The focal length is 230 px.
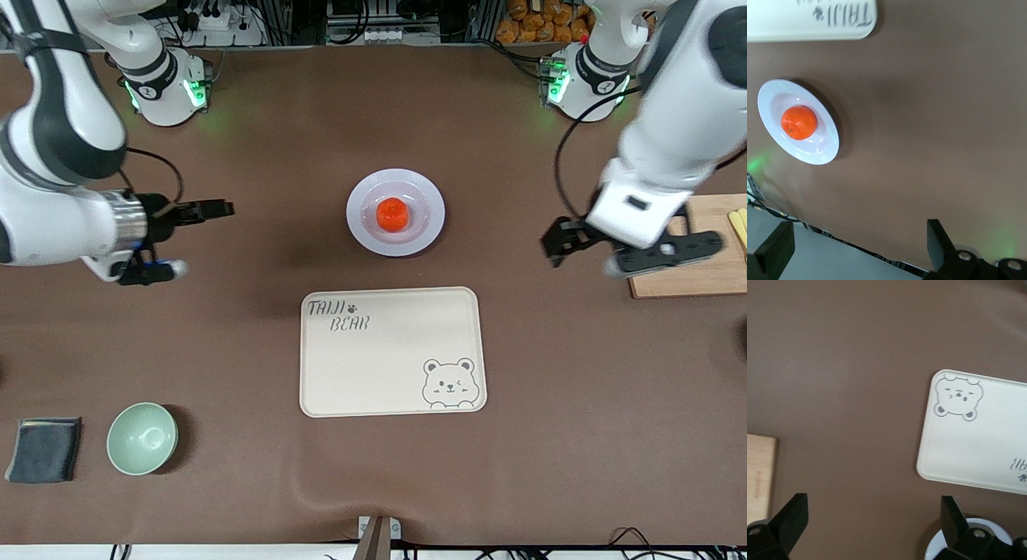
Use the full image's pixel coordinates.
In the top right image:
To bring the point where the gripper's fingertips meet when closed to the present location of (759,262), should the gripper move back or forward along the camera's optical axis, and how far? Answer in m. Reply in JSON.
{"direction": "back", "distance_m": 0.058}

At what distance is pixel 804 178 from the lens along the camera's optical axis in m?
0.684

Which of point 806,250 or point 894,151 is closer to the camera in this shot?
point 894,151

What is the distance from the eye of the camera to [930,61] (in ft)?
1.127

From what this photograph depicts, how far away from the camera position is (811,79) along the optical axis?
1.480ft

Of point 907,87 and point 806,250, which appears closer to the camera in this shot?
point 907,87

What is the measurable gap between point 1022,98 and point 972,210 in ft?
0.850

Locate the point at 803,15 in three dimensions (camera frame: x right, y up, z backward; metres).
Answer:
(-0.142, 0.212, -0.375)

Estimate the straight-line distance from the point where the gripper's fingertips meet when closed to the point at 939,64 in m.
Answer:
0.266

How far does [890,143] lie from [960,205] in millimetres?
200

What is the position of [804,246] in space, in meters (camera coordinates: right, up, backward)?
(-0.318, -0.413, -0.853)

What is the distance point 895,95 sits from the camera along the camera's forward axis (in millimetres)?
399

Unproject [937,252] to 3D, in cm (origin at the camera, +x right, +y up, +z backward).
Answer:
(2.8, -6.2, -12.5)

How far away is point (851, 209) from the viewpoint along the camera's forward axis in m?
0.677

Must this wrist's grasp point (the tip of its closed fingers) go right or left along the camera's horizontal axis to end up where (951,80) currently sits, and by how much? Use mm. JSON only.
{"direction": "right", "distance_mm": 116}

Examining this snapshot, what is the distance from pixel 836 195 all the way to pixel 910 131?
1.163 feet

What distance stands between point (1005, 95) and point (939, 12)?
0.148m

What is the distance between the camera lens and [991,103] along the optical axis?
0.344m

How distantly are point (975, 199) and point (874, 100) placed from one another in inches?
11.13

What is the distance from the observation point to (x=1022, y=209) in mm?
430

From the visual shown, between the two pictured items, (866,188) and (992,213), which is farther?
(866,188)

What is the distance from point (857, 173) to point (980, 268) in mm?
480

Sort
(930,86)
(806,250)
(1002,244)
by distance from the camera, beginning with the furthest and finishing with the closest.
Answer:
(806,250) > (1002,244) > (930,86)

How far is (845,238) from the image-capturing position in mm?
812

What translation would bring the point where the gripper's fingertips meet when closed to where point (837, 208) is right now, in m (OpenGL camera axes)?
(-0.137, -0.157, -0.543)

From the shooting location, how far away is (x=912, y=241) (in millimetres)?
642

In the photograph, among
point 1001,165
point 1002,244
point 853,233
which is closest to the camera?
point 1001,165
